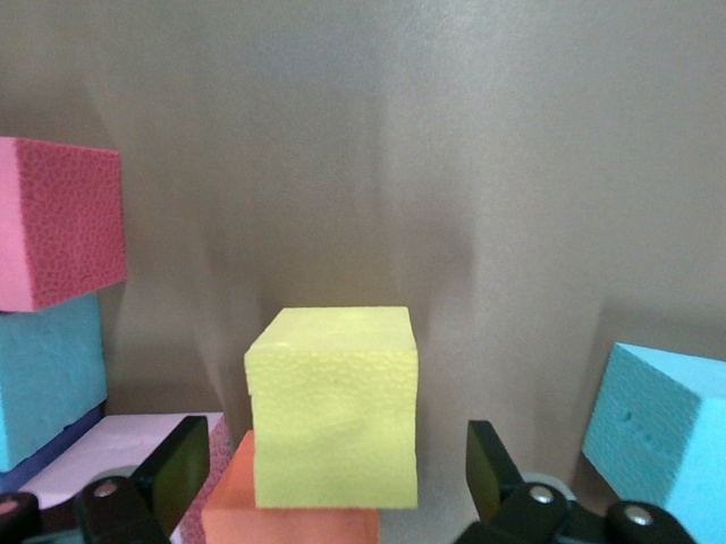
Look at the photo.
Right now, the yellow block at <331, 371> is 35 mm from the gripper tips.
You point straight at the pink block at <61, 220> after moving 104 mm to the left and 83 mm up.
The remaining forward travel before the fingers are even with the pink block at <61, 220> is 7 mm.
